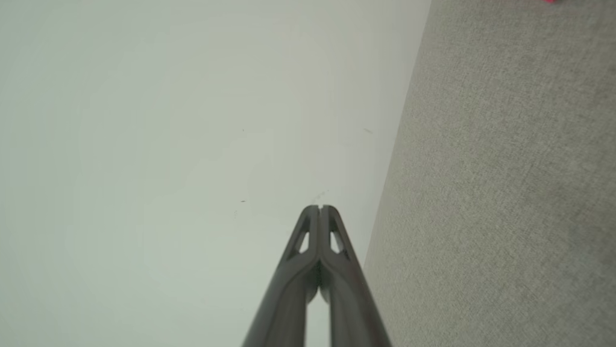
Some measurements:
The camera sees the point at <613, 12> at a depth of 11 cm.
The depth of the point at <495, 103> is 18 cm.
Of the two, the point at <204, 197> and the point at <473, 285>, the one nearest the camera is the point at <473, 285>.
Between the point at <43, 22> and the point at <143, 184>, the one closer to the camera is the point at <43, 22>.
The point at <238, 78> is at a depth of 55 cm.
The vector from the point at <473, 285> to the point at <495, 103> has a length of 12 cm.
